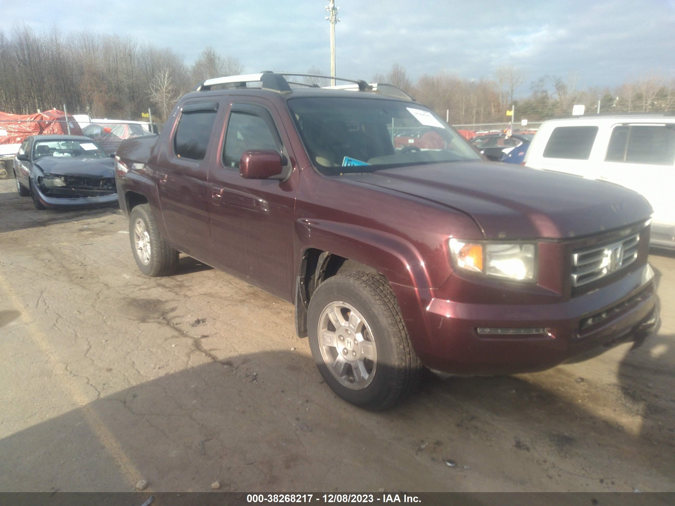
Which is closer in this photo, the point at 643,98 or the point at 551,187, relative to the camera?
the point at 551,187

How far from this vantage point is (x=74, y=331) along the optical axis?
4227 millimetres

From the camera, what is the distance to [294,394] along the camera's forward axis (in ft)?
10.5

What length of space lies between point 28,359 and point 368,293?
2.80m

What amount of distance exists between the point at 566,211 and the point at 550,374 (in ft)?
4.72

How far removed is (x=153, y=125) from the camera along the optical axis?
1920cm

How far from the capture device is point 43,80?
42.0 meters

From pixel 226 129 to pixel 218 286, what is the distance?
6.56 feet

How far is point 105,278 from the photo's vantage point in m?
5.71

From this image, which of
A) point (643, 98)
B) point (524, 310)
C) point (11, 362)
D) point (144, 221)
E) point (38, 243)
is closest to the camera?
point (524, 310)

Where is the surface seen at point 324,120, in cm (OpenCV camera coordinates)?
(-9, -96, 354)

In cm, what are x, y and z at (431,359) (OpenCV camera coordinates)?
(48, 55, 252)

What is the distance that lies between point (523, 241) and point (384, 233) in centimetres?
70

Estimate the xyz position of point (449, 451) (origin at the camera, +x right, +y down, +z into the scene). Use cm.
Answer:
(60, 107, 265)

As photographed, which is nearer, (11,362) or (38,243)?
(11,362)

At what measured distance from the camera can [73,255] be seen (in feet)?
22.1

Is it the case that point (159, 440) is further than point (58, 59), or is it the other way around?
point (58, 59)

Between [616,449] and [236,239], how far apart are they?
2863 mm

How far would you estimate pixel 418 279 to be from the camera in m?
2.45

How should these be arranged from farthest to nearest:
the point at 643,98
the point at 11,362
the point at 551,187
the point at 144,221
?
the point at 643,98 > the point at 144,221 > the point at 11,362 > the point at 551,187

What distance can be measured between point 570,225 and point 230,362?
8.22 feet

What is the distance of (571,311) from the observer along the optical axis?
2.38 metres

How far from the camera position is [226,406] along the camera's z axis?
3.08m
